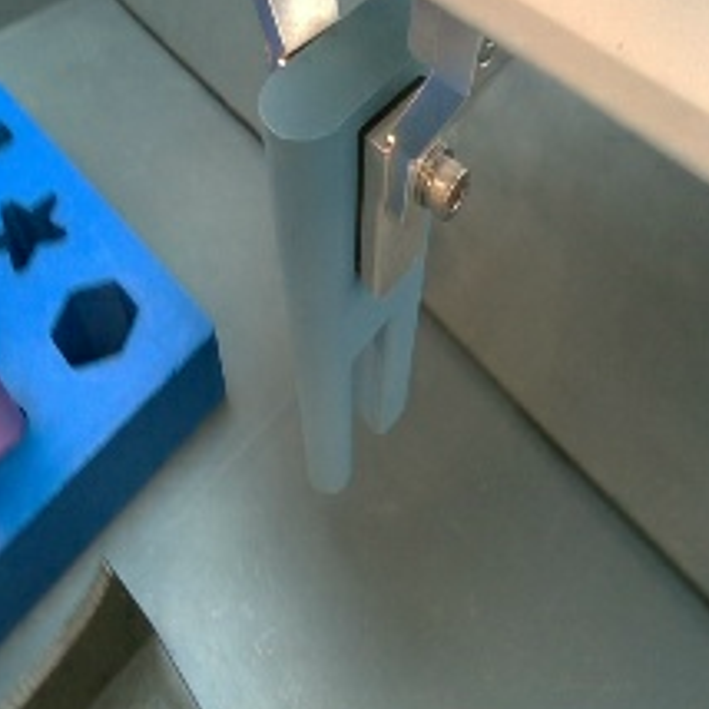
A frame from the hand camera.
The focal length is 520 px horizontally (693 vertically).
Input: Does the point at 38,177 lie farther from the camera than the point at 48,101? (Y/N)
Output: N
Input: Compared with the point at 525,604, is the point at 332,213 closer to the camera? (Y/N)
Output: Y
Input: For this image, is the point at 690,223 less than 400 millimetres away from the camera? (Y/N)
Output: Y
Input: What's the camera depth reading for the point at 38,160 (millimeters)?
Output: 302 millimetres
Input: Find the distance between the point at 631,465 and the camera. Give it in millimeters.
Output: 283 millimetres
